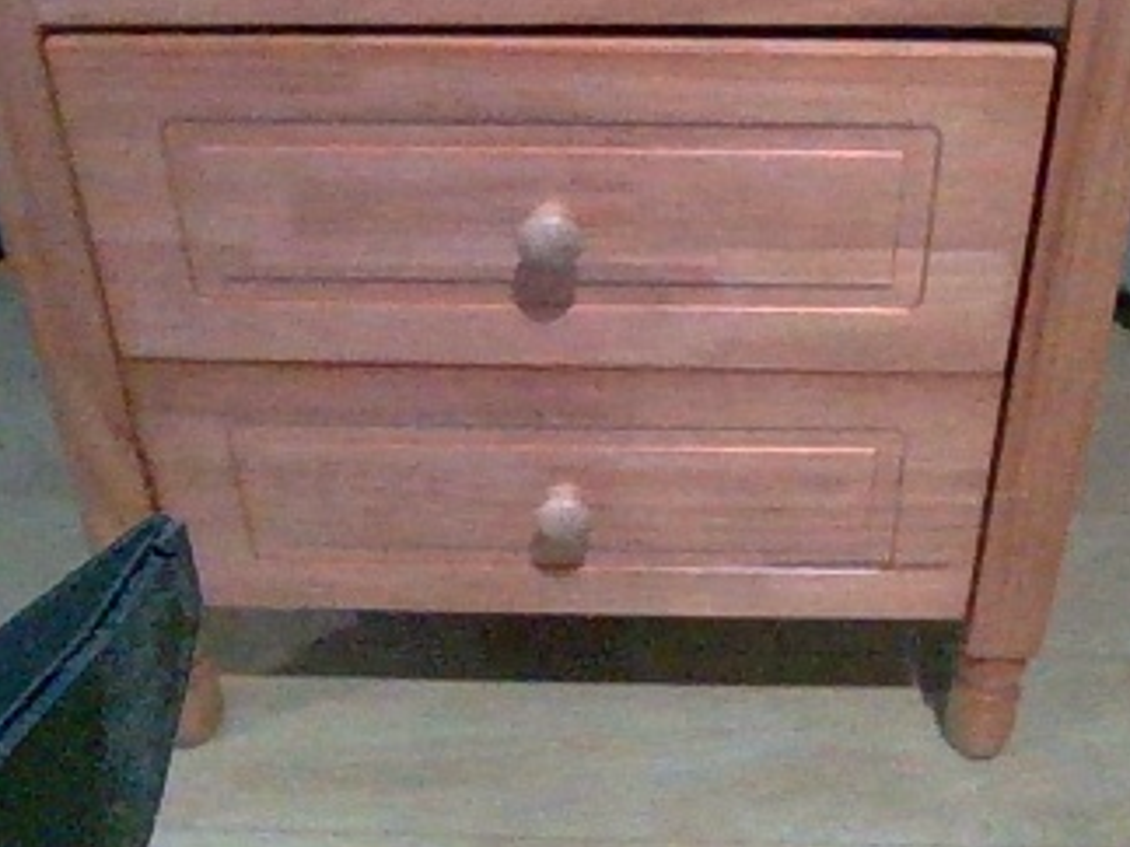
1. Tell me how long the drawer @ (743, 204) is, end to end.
around 14.9 inches
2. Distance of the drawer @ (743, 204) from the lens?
around 21.9 inches
